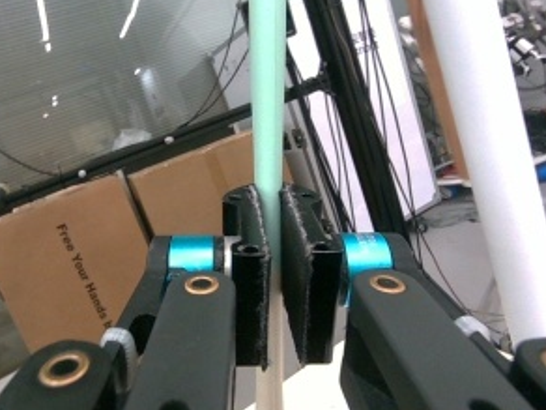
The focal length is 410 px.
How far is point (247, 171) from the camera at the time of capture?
1997 mm

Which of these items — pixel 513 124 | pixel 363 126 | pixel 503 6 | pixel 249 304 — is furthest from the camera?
pixel 503 6

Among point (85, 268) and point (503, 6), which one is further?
point (503, 6)

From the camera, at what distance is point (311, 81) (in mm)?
1291

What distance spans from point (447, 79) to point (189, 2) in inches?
115.90

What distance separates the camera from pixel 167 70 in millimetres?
2663

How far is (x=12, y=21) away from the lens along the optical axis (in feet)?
7.284

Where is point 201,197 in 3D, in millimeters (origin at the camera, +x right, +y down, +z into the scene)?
(-343, -35, 1891)

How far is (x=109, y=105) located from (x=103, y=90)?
99mm

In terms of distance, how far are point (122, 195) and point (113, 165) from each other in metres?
0.716

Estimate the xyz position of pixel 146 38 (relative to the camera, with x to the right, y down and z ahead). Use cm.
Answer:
(-83.2, -109.5, 258.6)

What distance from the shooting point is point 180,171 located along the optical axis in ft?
6.057

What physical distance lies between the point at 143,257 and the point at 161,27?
1658mm

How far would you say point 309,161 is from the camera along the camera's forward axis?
86.48 inches

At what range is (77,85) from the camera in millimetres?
2409

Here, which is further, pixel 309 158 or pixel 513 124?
pixel 309 158

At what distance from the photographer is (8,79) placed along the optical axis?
2.231 meters

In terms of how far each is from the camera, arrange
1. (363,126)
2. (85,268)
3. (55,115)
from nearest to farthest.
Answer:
(363,126) → (85,268) → (55,115)

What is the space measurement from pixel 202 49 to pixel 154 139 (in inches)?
74.75

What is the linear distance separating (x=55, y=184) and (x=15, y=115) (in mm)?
1679

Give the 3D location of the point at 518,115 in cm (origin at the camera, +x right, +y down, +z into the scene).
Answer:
(8.0, -3.0, 14.3)

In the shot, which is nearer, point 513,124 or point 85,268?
point 513,124

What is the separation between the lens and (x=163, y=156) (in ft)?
6.491
